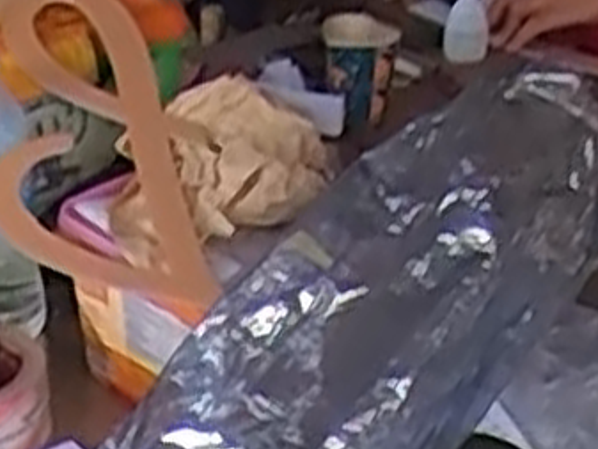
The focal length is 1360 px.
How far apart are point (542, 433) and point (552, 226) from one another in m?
0.14

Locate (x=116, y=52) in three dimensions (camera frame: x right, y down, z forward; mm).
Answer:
(-133, -125, 987)

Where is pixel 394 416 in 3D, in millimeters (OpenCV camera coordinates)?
(52, 105, 742)

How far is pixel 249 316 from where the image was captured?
0.78 meters

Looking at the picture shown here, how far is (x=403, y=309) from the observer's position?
783 mm

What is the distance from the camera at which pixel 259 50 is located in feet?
4.92

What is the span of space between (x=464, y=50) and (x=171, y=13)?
0.59m

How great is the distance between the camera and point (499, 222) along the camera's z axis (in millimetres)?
771

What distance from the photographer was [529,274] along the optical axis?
812mm

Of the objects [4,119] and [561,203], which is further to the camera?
[4,119]

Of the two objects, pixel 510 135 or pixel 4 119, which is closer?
pixel 510 135

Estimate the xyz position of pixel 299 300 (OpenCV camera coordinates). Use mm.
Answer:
(0, 45, 796)

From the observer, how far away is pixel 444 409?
774 millimetres

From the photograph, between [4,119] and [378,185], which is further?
[4,119]

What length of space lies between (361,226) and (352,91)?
54.5cm

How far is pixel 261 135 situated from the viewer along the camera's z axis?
2.942ft

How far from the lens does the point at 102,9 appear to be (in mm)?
1017

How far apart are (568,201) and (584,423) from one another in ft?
0.46

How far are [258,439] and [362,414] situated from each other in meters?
0.08

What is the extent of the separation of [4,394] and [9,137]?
185mm

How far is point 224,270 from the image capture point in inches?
33.43
